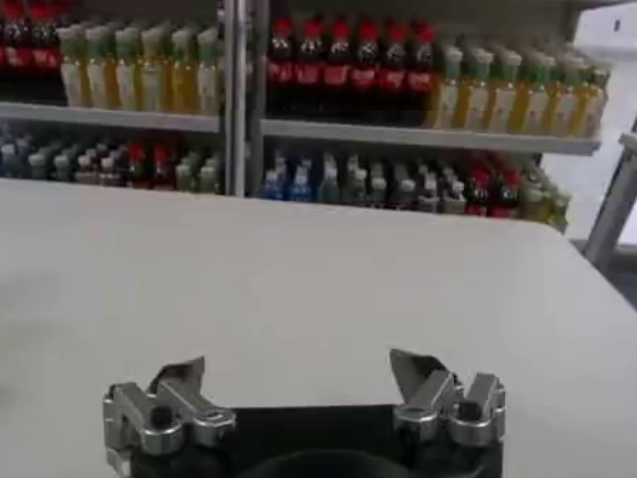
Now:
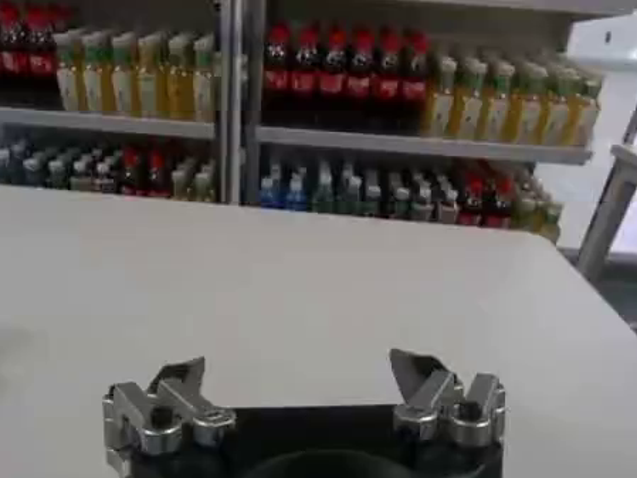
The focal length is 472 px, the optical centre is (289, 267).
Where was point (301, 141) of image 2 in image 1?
[306, 133]
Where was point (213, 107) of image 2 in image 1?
[217, 100]
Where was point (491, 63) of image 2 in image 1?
[498, 52]
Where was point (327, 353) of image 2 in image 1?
[335, 343]
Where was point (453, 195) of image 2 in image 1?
[459, 186]
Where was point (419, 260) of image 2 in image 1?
[427, 250]
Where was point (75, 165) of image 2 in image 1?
[80, 159]
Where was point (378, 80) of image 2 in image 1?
[383, 71]
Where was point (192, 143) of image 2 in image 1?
[196, 137]
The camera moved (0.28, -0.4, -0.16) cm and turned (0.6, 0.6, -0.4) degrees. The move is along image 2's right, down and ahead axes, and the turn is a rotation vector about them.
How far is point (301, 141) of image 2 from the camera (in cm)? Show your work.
Match in image 1: (306, 133)
Lens distortion: small
Corrected for the turn = (306, 133) rotated by (-0.6, -0.6, 0.4) degrees = (302, 138)
Disparity in y = 138 - 141 = -3 px, too small to triangulate
Depth ≈ 124.1 cm
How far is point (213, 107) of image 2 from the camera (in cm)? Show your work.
Match in image 1: (217, 100)
Lens distortion: small
Corrected for the turn = (217, 100) rotated by (-0.6, -0.6, 0.4) degrees = (213, 105)
Disparity in y = 105 - 107 = -2 px, too small to triangulate
Depth ≈ 124.9 cm
